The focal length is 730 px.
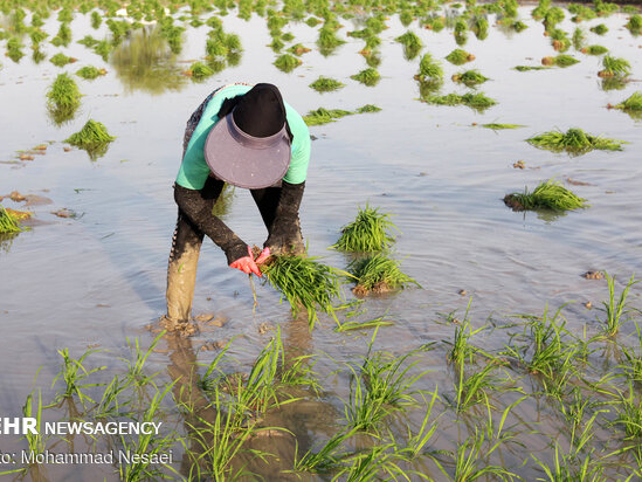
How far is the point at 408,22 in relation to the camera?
27343 mm

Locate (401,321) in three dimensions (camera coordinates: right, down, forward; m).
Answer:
(0.55, 0.54, 4.99)

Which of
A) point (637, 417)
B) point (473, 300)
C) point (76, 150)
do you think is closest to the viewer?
point (637, 417)

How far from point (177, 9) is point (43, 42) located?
38.1 ft

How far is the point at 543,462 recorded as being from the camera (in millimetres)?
3421

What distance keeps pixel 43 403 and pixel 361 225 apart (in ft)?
10.8

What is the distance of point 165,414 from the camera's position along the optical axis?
3899mm

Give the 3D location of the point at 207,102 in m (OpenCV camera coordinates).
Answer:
(-0.66, -0.80, 4.23)

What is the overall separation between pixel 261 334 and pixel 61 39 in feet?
71.5

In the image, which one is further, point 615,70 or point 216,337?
point 615,70

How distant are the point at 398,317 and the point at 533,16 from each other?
25086mm

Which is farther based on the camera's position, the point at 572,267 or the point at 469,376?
the point at 572,267

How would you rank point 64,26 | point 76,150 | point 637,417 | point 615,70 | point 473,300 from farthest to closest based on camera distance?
point 64,26 > point 615,70 > point 76,150 > point 473,300 > point 637,417

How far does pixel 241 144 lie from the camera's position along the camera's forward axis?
11.9ft

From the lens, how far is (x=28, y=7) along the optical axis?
112ft

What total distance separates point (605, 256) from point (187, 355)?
3.50 meters

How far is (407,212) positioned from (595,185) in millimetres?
2255

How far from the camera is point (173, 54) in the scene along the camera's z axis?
66.1 ft

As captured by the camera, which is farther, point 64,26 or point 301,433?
point 64,26

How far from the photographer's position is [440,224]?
6995 mm

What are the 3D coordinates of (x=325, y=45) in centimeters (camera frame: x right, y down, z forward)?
(13, -571, 2135)

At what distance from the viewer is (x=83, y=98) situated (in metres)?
13.8

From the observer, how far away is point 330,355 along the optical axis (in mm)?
4557
